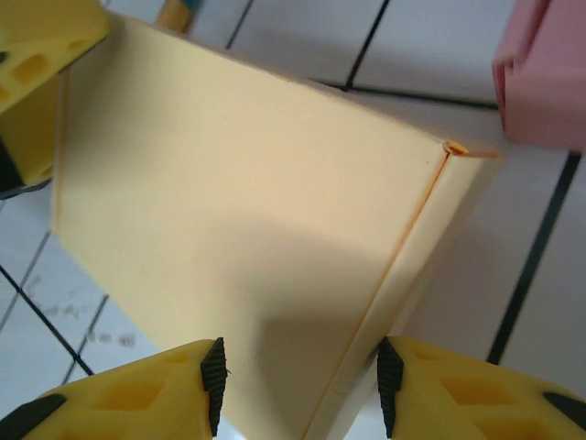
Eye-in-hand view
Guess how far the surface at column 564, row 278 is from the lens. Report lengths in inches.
4.6 in.
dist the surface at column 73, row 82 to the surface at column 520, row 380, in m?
0.169 m.
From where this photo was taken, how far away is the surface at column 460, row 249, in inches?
5.2 in.
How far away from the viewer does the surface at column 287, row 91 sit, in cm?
9.8 cm.
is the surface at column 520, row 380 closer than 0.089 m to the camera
Yes.
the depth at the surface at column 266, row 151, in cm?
9.9 cm.
